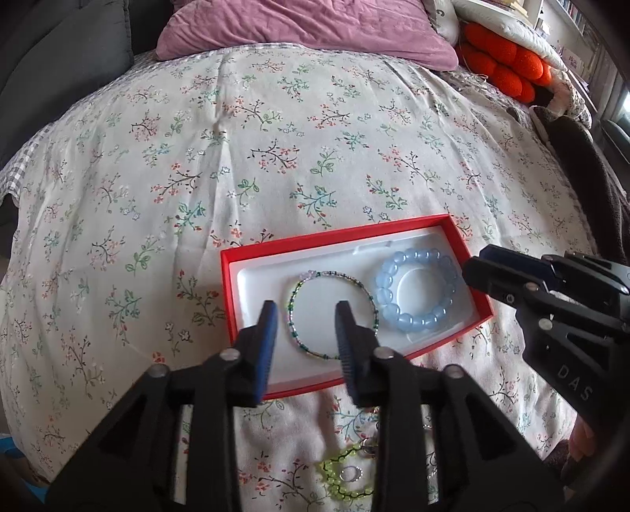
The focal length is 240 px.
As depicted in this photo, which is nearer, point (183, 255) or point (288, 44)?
point (183, 255)

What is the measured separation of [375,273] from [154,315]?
7.00 inches

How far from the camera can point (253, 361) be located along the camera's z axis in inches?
2.91

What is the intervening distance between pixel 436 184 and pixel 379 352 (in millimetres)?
262

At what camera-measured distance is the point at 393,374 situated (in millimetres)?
65

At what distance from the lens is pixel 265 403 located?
150 millimetres

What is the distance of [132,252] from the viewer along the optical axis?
18.9 cm

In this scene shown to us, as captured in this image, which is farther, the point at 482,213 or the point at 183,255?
the point at 482,213

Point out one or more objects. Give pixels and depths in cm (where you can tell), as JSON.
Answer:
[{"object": "pale blue chunky bead bracelet", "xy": [417, 319]}, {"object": "yellow-green bead bracelet", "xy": [339, 473]}, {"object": "thin multicoloured bead bracelet", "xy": [334, 274]}, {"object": "orange cushion", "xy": [508, 60]}, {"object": "white liner", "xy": [262, 287], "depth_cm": 15.4}]

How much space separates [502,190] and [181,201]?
438 mm

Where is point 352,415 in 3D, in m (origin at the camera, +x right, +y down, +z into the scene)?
(0.036, 0.128, 0.150)

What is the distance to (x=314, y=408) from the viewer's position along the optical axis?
0.15 m

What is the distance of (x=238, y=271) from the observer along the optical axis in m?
0.15

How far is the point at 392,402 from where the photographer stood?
0.05m

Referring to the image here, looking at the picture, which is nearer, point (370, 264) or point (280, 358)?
point (280, 358)

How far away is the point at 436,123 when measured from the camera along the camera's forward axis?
1.052 feet

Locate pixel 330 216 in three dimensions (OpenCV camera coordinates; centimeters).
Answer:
(2.5, -3.1, 23.2)

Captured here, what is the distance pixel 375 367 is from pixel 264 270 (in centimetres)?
10.3
